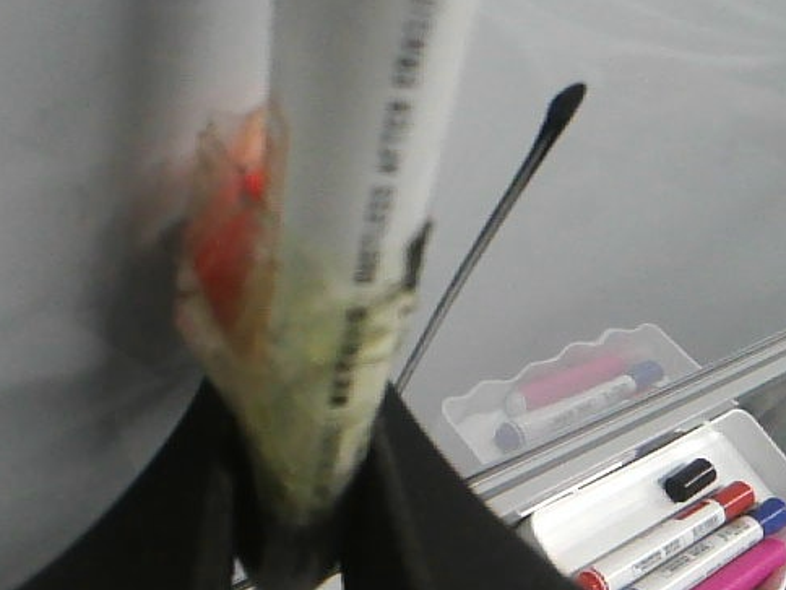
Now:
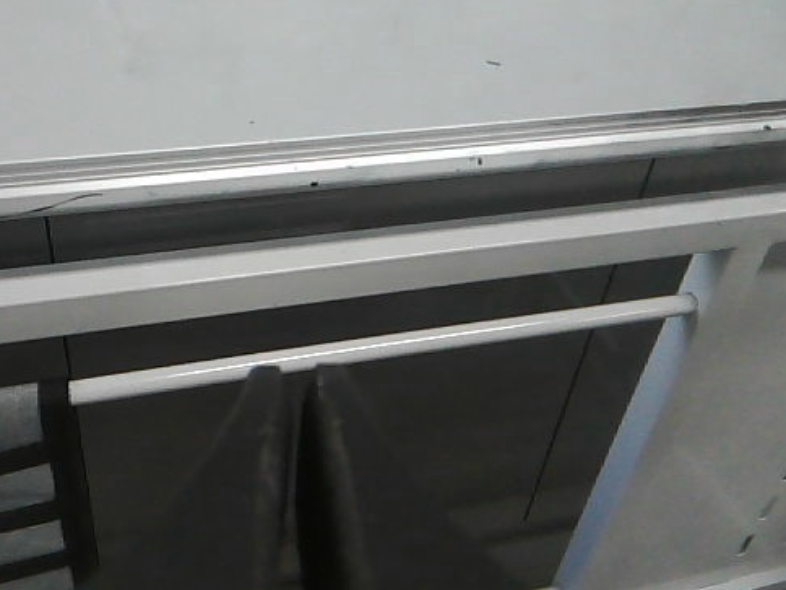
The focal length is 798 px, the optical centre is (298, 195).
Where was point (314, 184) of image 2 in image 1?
out of view
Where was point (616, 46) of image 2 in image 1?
out of view
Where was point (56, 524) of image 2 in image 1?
out of view
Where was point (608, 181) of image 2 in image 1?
out of view
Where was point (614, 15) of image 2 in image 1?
out of view
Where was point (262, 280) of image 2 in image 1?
out of view
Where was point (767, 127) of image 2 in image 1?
out of view
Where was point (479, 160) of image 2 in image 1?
out of view
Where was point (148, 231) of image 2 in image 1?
out of view
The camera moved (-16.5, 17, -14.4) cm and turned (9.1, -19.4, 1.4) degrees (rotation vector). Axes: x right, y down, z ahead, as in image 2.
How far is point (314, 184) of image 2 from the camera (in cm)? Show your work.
Match in image 1: out of view, so can't triangulate
Depth by eye ~ 28.2 cm
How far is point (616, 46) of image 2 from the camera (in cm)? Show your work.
Match in image 1: out of view, so can't triangulate
Depth by eye ~ 28.4 cm
